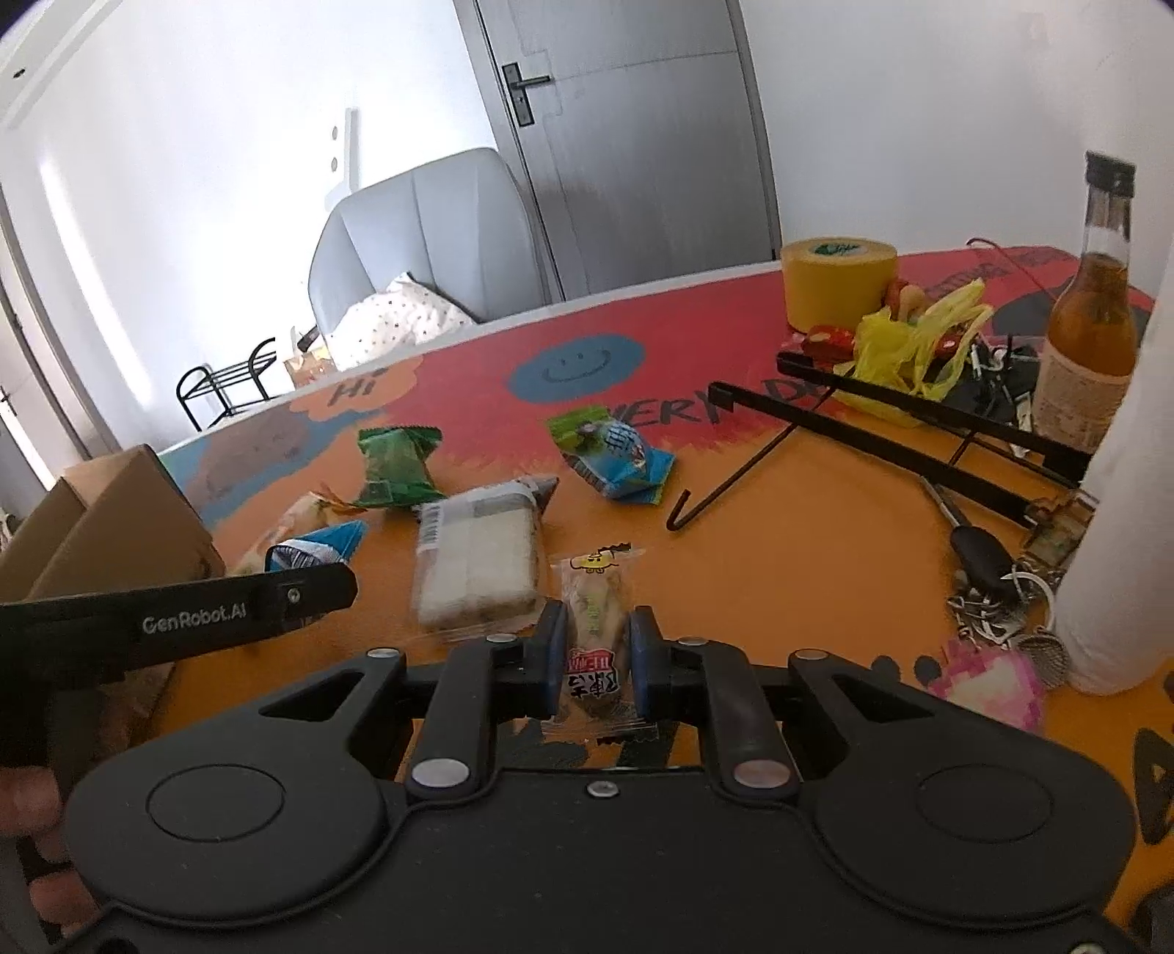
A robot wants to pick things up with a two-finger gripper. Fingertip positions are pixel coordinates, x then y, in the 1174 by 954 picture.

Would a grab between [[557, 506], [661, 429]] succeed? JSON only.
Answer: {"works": true}

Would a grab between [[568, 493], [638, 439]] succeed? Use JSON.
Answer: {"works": true}

